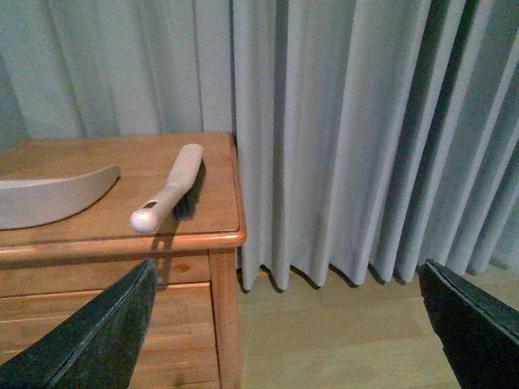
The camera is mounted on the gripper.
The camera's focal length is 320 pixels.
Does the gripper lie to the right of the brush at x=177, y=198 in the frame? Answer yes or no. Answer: yes
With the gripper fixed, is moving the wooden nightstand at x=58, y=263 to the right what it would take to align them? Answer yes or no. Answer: yes
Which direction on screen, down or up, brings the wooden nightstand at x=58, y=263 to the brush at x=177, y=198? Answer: up
